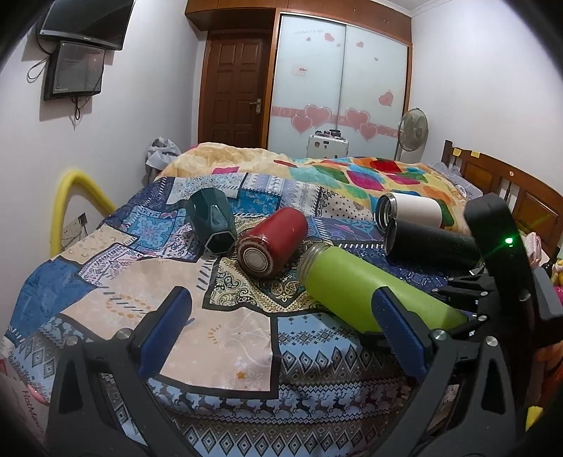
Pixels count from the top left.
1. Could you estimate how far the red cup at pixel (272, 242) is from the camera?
23.7 cm.
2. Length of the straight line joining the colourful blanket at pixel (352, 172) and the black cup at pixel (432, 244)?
66.5 cm.
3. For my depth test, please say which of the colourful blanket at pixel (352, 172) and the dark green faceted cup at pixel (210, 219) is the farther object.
The colourful blanket.
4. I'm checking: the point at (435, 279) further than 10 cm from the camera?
Yes.
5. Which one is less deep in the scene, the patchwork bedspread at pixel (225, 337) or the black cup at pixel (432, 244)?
The patchwork bedspread.
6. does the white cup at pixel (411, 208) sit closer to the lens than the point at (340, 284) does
No.
